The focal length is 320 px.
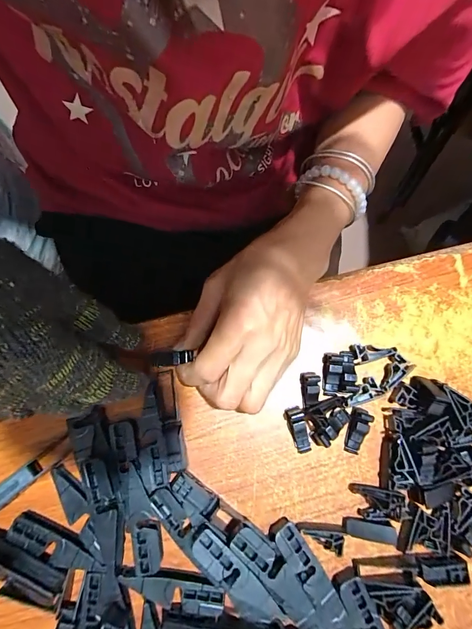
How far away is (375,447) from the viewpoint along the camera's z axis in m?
0.224

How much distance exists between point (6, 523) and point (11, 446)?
0.048 meters

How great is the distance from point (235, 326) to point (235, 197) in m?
0.170

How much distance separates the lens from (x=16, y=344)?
136 millimetres

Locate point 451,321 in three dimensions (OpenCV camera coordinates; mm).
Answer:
(163, 5, 242)

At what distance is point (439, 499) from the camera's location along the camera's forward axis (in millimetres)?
212

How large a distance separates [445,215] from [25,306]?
89.5 cm

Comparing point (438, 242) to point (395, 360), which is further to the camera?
point (438, 242)

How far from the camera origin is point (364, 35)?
0.636 feet

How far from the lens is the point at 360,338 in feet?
0.787

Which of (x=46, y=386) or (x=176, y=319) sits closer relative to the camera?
(x=46, y=386)

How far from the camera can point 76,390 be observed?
0.158 m

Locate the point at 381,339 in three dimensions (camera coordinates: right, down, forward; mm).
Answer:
(109, 19, 238)

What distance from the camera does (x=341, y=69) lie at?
8.54 inches

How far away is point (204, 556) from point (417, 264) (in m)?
0.251

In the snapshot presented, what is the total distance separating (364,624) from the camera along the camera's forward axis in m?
0.192

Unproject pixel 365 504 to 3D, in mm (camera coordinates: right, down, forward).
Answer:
(87, 128, 214)

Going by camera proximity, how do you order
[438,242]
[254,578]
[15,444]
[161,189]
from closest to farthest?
[254,578] < [15,444] < [161,189] < [438,242]

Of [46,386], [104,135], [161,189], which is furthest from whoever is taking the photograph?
[161,189]

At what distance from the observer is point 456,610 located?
8.01 inches

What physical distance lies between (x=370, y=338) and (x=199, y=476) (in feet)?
0.517

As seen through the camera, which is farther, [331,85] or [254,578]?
[331,85]

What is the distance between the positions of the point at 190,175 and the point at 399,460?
25.3 centimetres
